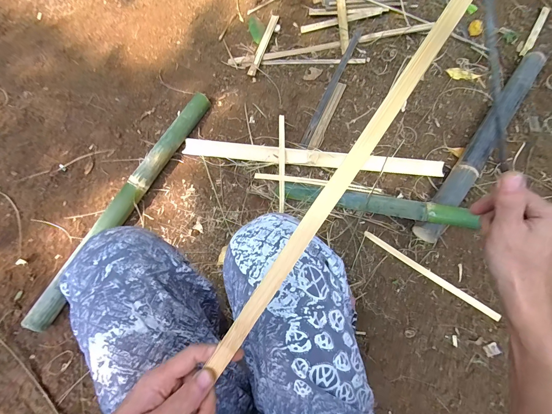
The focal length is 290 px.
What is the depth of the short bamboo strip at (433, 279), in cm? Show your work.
Edge pixels: (363, 233), (500, 319)
Physical size ~ 40.3 cm
Size in the image = sqrt((500 - 363)**2 + (319 - 233)**2) = 162 px
Distance = focal length * physical size / size in the image = 290 * 40.3 / 162 = 72.1 cm
